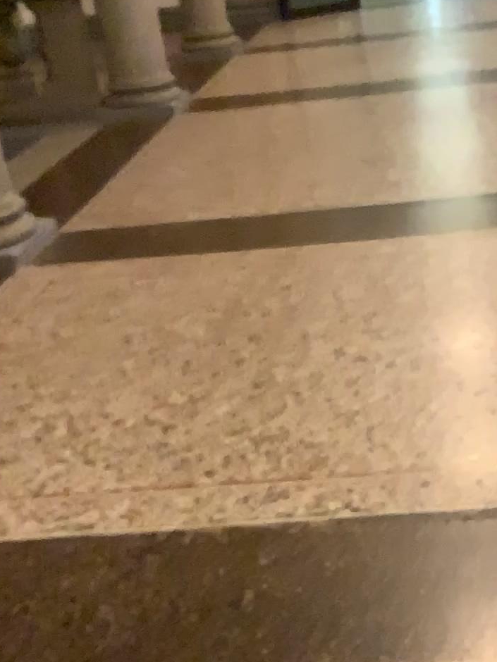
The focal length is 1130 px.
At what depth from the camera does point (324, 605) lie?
7.17 feet

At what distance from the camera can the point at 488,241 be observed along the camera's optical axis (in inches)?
169

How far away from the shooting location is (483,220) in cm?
454

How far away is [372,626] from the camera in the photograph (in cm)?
209

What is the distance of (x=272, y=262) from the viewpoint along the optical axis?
4.38 m

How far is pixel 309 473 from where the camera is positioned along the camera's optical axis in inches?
106

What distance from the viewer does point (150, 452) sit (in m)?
2.94

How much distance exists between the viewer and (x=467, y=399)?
9.70 feet

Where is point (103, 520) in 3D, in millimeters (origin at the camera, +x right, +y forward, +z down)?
(-336, 2639, 441)

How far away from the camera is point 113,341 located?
3.78m
